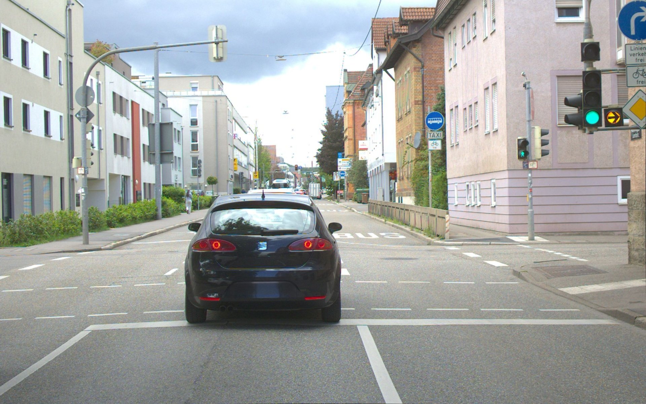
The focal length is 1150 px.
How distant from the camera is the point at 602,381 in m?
9.13

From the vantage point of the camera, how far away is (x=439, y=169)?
51.0 metres

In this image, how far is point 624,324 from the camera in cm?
1298

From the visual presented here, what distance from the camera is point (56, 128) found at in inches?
2247

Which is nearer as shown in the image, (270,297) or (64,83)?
(270,297)

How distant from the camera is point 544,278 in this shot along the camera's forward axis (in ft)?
61.8

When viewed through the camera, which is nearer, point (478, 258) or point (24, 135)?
point (478, 258)

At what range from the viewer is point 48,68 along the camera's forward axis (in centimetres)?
5449

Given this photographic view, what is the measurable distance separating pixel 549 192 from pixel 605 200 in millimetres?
1569

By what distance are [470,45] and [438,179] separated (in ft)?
36.9

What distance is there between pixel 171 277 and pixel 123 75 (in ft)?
192

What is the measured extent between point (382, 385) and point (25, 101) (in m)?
43.5

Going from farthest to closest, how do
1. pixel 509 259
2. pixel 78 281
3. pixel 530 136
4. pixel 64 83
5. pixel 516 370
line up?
1. pixel 64 83
2. pixel 530 136
3. pixel 509 259
4. pixel 78 281
5. pixel 516 370

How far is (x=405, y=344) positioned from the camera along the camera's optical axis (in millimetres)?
11310

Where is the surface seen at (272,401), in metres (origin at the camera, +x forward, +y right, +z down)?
(8.30, -0.35, 1.45)

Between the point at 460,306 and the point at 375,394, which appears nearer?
the point at 375,394

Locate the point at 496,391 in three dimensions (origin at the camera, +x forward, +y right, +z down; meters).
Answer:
(8.77, 1.34, 1.46)

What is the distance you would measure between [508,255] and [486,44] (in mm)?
13349

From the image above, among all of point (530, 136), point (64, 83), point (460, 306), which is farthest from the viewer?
point (64, 83)

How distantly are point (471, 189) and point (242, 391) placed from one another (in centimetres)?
3306

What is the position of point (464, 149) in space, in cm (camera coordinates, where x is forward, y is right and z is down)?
(4240, 529, -177)

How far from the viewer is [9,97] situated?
47.3 metres

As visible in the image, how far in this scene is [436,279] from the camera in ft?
63.0
